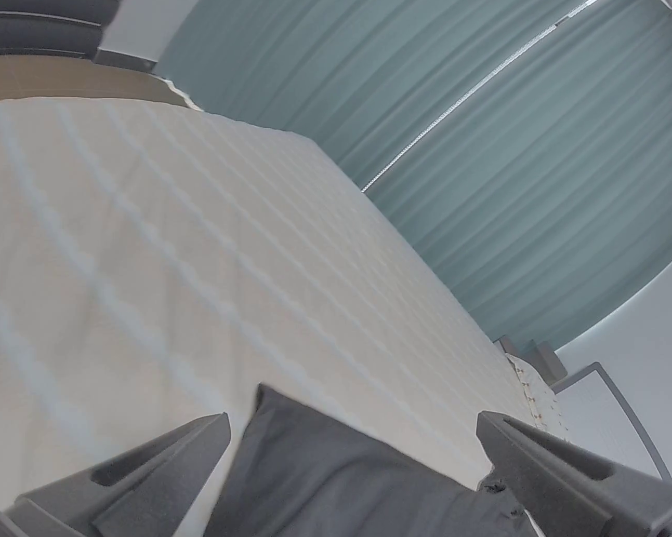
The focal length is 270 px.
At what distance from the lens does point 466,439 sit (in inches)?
16.01

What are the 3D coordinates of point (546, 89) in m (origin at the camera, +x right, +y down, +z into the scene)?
(1.081, -0.968, 1.025)

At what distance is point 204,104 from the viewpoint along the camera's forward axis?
5.092 feet

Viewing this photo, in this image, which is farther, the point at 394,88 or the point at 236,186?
the point at 394,88

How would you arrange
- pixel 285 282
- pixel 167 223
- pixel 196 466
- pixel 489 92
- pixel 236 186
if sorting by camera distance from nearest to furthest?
pixel 196 466 → pixel 167 223 → pixel 285 282 → pixel 236 186 → pixel 489 92

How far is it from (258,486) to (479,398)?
2.137 ft

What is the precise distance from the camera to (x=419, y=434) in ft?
1.066

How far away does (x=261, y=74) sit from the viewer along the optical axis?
1.395m

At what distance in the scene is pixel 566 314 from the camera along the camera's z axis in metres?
1.466

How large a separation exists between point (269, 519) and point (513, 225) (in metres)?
1.646

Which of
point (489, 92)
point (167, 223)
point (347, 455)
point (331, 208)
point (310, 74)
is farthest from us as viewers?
point (310, 74)

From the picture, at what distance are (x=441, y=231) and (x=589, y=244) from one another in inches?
37.70

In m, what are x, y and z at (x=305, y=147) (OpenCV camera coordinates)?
(-0.112, -0.443, 0.945)

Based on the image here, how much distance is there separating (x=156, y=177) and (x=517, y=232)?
163.8 cm

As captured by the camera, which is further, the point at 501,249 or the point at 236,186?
the point at 501,249

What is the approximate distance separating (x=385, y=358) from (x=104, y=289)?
14.19 inches

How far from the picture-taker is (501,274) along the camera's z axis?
1.452 metres

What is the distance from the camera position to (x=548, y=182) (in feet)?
3.920

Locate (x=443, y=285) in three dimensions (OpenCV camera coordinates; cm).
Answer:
(48.0, 7.3, 115.7)

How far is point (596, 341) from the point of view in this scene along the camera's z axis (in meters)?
1.383

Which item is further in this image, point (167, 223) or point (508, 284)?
point (508, 284)

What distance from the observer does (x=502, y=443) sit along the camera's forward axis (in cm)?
6.6

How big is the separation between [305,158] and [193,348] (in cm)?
77.7
